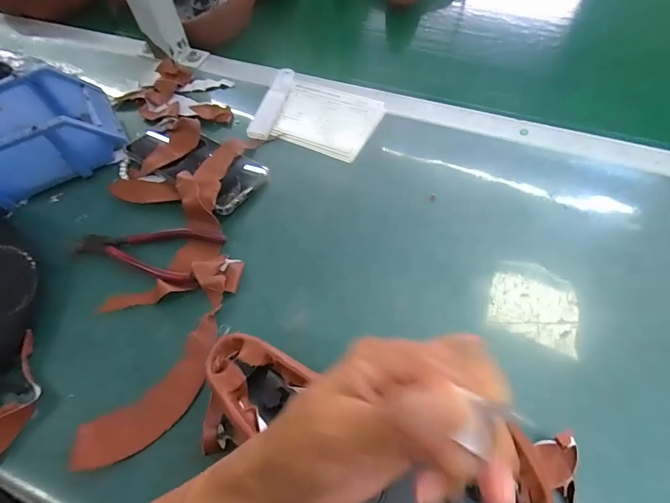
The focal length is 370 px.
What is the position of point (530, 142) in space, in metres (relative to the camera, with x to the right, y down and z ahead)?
(0.234, -0.130, 0.445)

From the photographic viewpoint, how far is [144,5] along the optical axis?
49.7 centimetres

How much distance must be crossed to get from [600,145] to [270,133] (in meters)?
0.384

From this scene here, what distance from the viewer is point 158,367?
1.113 feet

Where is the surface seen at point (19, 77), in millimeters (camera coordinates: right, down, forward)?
(-375, -207, 443)

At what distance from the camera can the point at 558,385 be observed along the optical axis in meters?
0.433

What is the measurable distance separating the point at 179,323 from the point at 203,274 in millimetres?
52

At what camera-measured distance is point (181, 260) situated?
1.230ft

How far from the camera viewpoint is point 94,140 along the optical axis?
430 millimetres

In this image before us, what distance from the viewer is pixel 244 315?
35.2cm

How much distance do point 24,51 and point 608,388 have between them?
3.082ft

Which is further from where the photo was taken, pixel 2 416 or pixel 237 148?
pixel 237 148

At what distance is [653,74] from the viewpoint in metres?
0.734

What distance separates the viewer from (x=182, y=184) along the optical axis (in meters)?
0.411

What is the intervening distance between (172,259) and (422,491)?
31.3cm

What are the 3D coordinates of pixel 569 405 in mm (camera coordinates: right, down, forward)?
(267, 175, 424)

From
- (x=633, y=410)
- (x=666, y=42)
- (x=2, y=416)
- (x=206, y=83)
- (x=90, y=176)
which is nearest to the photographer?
(x=2, y=416)

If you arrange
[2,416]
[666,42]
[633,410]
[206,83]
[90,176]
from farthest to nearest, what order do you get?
[666,42], [206,83], [90,176], [633,410], [2,416]

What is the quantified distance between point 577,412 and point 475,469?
0.379 m

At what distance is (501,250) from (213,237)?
296 mm

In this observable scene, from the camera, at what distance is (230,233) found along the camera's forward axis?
0.388m

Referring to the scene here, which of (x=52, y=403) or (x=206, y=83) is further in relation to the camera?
(x=206, y=83)

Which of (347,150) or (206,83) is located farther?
(206,83)
